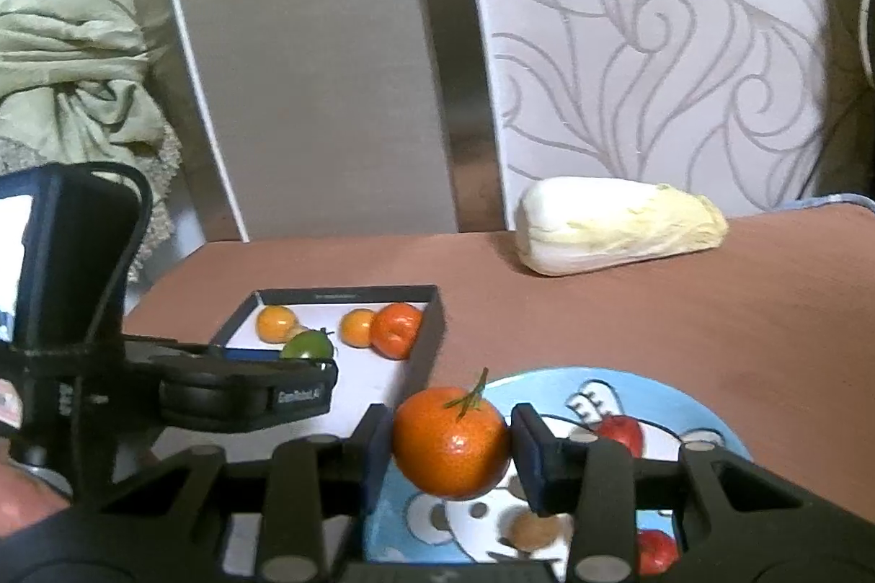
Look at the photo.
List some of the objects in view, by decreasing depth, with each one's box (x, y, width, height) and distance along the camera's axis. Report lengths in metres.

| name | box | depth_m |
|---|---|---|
| small orange fruit | [256, 306, 42, 38] | 0.431 |
| small orange fruit | [339, 308, 37, 40] | 0.410 |
| small orange fruit | [370, 303, 52, 57] | 0.385 |
| red tomato | [594, 415, 50, 43] | 0.270 |
| blue cartoon plate | [365, 367, 384, 212] | 0.266 |
| small orange fruit | [392, 370, 118, 129] | 0.129 |

